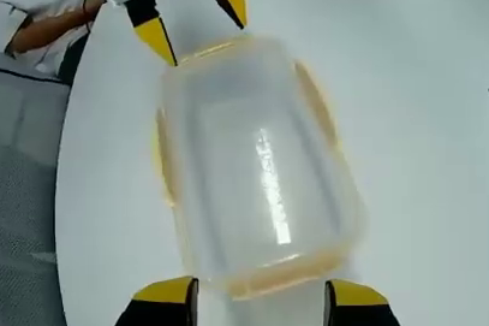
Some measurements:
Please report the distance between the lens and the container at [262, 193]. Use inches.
8.4 in
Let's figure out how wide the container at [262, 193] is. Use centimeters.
16.3 cm
